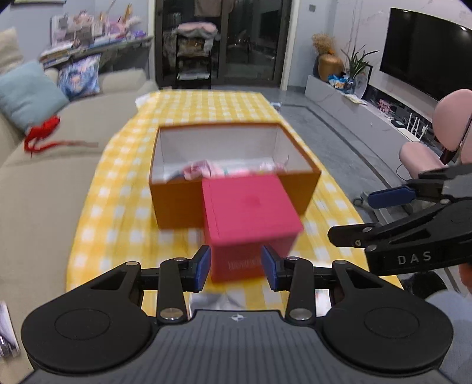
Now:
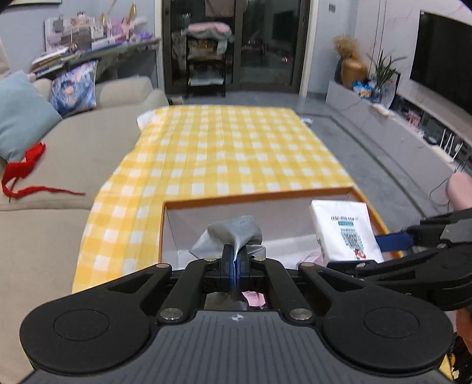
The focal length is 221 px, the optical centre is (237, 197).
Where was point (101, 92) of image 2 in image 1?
[103, 81]
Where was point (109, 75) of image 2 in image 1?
[106, 69]
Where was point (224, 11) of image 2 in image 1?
[212, 11]
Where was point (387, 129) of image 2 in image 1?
[358, 116]
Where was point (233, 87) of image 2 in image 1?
[218, 82]
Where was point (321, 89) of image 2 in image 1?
[300, 82]
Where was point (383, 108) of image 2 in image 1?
[356, 97]
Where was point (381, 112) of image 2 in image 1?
[353, 100]
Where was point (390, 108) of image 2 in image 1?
[363, 98]
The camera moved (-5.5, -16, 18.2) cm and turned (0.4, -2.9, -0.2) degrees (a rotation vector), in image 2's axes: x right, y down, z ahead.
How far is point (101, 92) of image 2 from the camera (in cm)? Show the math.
Match in image 1: (103, 81)
Lens distortion: too large to triangulate
Depth ≈ 93.5 cm
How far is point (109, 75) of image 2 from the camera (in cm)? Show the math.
Match in image 1: (106, 69)
Lens distortion: too large to triangulate
Depth ≈ 165.8 cm
